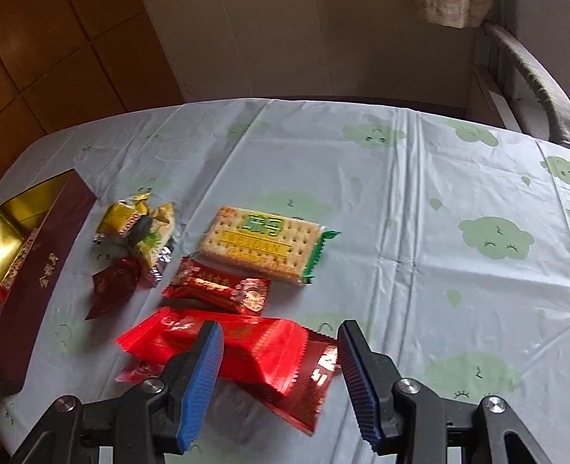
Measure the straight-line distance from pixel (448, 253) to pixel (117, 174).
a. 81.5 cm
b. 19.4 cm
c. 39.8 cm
c.
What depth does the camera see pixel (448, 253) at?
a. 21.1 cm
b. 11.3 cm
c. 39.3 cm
a.
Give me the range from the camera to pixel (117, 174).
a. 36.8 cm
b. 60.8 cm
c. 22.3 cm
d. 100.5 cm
a.
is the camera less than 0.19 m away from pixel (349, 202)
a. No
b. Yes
a.
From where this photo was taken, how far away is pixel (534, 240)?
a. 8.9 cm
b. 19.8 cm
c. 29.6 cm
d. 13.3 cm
b.
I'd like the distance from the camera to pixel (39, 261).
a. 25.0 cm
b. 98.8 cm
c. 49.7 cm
a.
